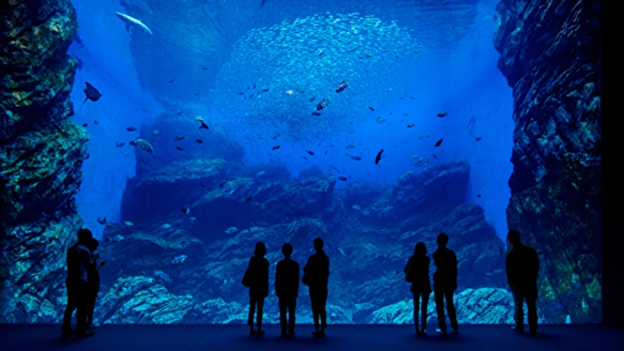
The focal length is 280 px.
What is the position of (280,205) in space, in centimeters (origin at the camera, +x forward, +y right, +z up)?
(2453, -271, -263)

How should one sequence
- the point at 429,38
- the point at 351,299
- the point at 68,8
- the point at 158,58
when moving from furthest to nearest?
the point at 158,58 → the point at 429,38 → the point at 351,299 → the point at 68,8

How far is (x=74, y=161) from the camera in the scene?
10922 millimetres

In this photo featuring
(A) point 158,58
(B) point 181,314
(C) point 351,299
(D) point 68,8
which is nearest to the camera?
(D) point 68,8

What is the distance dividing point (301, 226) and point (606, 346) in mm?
18446

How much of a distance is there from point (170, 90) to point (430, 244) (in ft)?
125

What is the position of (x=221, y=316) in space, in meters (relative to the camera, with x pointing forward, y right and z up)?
(15.96, -5.14, -7.99)

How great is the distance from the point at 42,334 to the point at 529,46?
17003 mm

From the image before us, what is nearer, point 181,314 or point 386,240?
point 181,314

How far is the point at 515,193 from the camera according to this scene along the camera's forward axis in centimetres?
1155

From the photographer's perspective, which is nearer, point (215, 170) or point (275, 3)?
point (275, 3)

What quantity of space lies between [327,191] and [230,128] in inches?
1163

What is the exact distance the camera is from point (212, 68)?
33.3m

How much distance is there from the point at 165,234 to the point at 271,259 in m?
9.28

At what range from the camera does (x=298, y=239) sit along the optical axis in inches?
842

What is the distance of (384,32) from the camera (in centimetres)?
2427

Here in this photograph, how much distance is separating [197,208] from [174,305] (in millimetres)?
10420

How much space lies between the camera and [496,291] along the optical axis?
1414 cm

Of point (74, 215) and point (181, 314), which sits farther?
point (181, 314)

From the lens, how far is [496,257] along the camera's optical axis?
20.2 m

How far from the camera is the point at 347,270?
22406 millimetres

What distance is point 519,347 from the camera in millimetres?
3955

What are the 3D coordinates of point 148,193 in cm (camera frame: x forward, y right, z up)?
(2594, -1502, -169)
